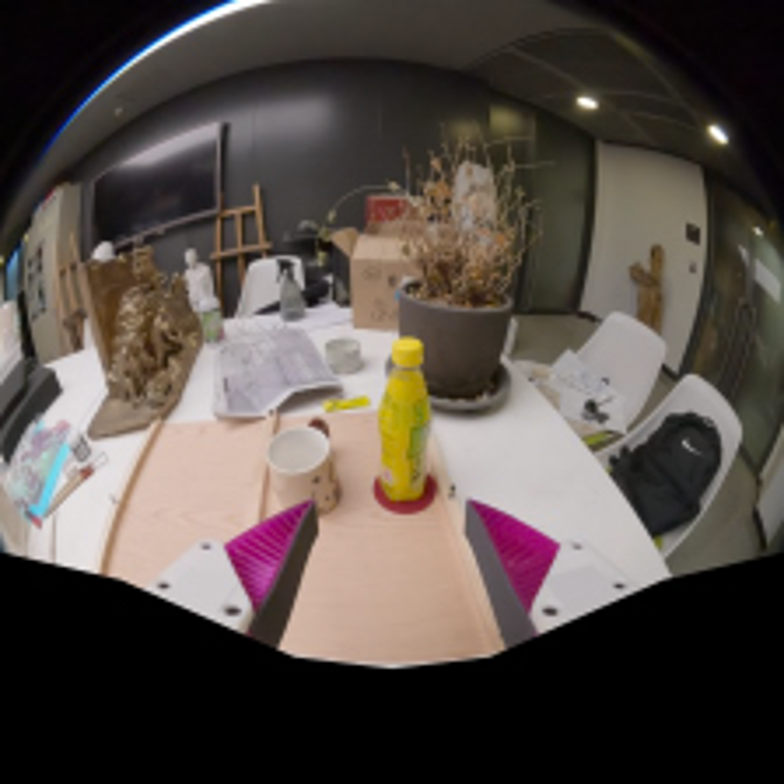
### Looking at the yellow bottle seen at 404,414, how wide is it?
5.4 cm.

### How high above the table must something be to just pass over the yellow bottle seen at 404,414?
22.9 cm.

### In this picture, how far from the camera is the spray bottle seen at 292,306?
93.7 cm.

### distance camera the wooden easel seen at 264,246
202.6 cm.

